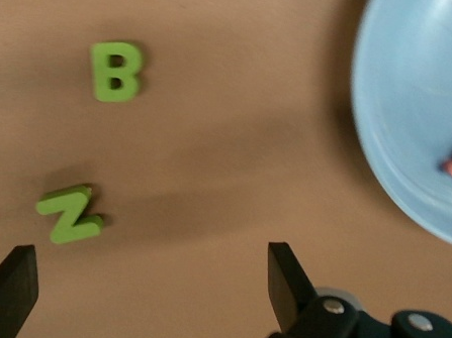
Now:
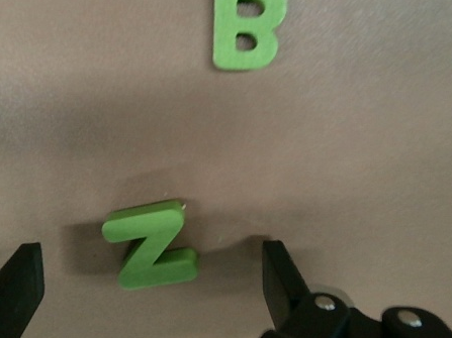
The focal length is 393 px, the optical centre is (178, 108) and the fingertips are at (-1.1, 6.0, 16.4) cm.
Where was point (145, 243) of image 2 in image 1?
[64, 214]
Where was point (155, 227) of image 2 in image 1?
[69, 204]
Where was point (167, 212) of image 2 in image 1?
[76, 194]
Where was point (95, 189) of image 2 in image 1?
[29, 180]
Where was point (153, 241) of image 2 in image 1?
[69, 212]
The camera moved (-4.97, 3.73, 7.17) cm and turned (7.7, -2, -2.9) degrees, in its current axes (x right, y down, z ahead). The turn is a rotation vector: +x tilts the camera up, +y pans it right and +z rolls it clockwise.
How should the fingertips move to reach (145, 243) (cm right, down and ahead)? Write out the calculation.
In image 1: (64, 214)
Lens distortion: small
With the camera's turn undone = (64, 214) rotated by (-7.7, 2, 2.9) degrees = (67, 266)
Parallax in x = 67 - 145 = -78 px
Pixels from centre = 67 - 178 = -111 px
Depth = (focal length * move right - pixels from centre * move ahead) / parallax = (393 * (-4.97) - (-111) * 7.17) / (-78) = (-1953.21 - (-795.87)) / (-78) = -1157.34 / (-78) = 14.8 cm
Right of the camera = (x - centre x) * depth / focal length = (145 - 178) * 14.8 / 393 = -1.2 cm
Down from the camera = (y - centre y) * depth / focal length = (243 - 108) * 14.8 / 393 = 5.1 cm
Offset = (right, down, depth) - fingertips = (-1.2, 5.1, 14.8) - (-1.1, 6.0, 16.4) = (-0.1, -0.9, -1.6) cm
Between the fingers? maybe
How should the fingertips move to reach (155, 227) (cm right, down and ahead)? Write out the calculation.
In image 1: (69, 204)
Lens distortion: small
With the camera's turn undone = (69, 204) rotated by (-7.7, 2, 2.9) degrees = (73, 255)
Parallax in x = 73 - 155 = -82 px
Pixels from centre = 73 - 178 = -105 px
Depth = (focal length * move right - pixels from centre * move ahead) / parallax = (393 * (-4.97) - (-105) * 7.17) / (-82) = (-1953.21 - (-752.85)) / (-82) = -1200.36 / (-82) = 14.6 cm
Right of the camera = (x - centre x) * depth / focal length = (155 - 178) * 14.6 / 393 = -0.9 cm
Down from the camera = (y - centre y) * depth / focal length = (227 - 108) * 14.6 / 393 = 4.4 cm
Offset = (right, down, depth) - fingertips = (-0.9, 4.4, 14.6) - (-1.1, 6.0, 16.4) = (0.2, -1.6, -1.8) cm
Between the fingers? maybe
